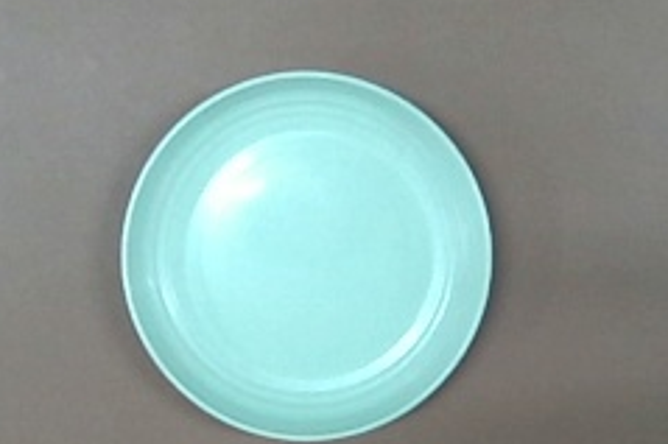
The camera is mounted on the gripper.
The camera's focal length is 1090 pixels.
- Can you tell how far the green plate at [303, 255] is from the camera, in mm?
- Looks like 603 millimeters.
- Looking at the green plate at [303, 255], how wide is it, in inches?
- I'd put it at 8 inches.
